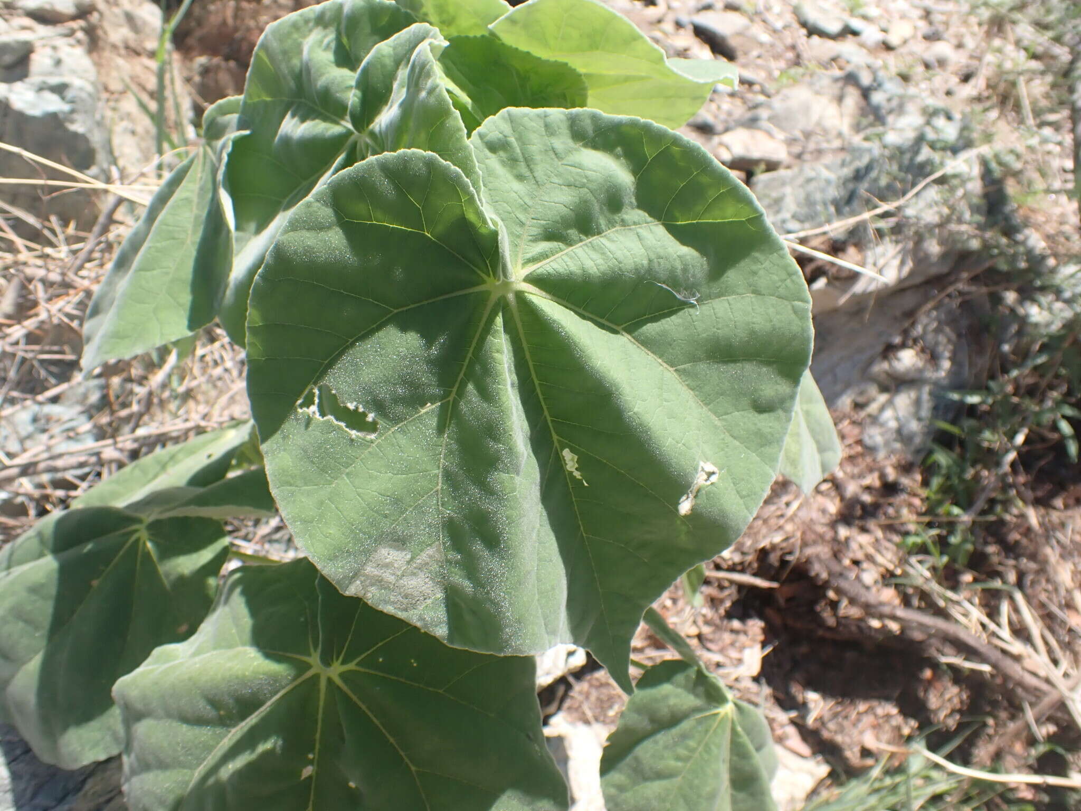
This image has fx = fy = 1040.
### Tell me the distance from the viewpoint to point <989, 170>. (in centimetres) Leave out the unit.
51.4

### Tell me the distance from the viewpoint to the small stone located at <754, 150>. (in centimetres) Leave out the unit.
50.6

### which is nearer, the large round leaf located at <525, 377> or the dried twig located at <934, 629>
large round leaf

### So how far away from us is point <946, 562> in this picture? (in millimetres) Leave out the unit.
491

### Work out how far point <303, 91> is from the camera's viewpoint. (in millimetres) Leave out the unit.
285

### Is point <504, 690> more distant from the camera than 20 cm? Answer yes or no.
yes

